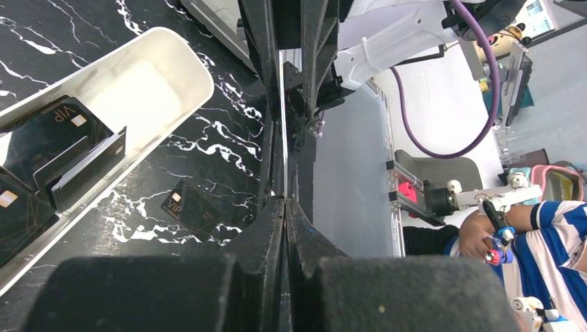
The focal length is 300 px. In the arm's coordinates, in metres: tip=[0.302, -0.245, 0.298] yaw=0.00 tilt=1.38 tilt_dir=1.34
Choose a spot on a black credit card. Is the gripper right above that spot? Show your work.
Black credit card: pixel (39, 136)
Where the gripper would land: (92, 251)
Gap right in the picture ~ -0.080 m
Gap up in the picture ~ 0.089 m
Picture right, in the arm's axes = (cos(yaw), sin(yaw)) = (cos(0.00), sin(0.00)) = (1.000, 0.000)
Picture up, in the arm's axes = (-sin(yaw), cos(yaw)) = (0.000, 1.000)
Move = gap right * picture right + gap up * picture up = -0.080 * (1.000, 0.000) + 0.089 * (0.000, 1.000) = (-0.080, 0.089) m
New position = tip + move = (0.302, -0.245) + (-0.080, 0.089) = (0.222, -0.156) m
Distance to move = sqrt((-0.080)**2 + 0.089**2) = 0.120 m
Lined up (within 0.02 m)? 0.120 >= 0.02, so no
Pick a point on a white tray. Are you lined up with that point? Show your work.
White tray: pixel (143, 86)
Where the gripper would land: (92, 251)
Gap right in the picture ~ 0.012 m
Gap up in the picture ~ 0.223 m
Picture right, in the arm's axes = (cos(yaw), sin(yaw)) = (cos(0.00), sin(0.00)) = (1.000, 0.000)
Picture up, in the arm's axes = (-sin(yaw), cos(yaw)) = (0.000, 1.000)
Move = gap right * picture right + gap up * picture up = 0.012 * (1.000, 0.000) + 0.223 * (0.000, 1.000) = (0.012, 0.223) m
New position = tip + move = (0.302, -0.245) + (0.012, 0.223) = (0.314, -0.022) m
Distance to move = sqrt(0.012**2 + 0.223**2) = 0.223 m
Lined up (within 0.02 m)? 0.223 >= 0.02, so no
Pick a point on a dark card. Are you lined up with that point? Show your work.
Dark card: pixel (186, 205)
Where the gripper would land: (92, 251)
Gap right in the picture ~ 0.102 m
Gap up in the picture ~ 0.073 m
Picture right, in the arm's axes = (cos(yaw), sin(yaw)) = (cos(0.00), sin(0.00)) = (1.000, 0.000)
Picture up, in the arm's axes = (-sin(yaw), cos(yaw)) = (0.000, 1.000)
Move = gap right * picture right + gap up * picture up = 0.102 * (1.000, 0.000) + 0.073 * (0.000, 1.000) = (0.102, 0.073) m
New position = tip + move = (0.302, -0.245) + (0.102, 0.073) = (0.404, -0.172) m
Distance to move = sqrt(0.102**2 + 0.073**2) = 0.125 m
Lined up (within 0.02 m)? 0.125 >= 0.02, so no
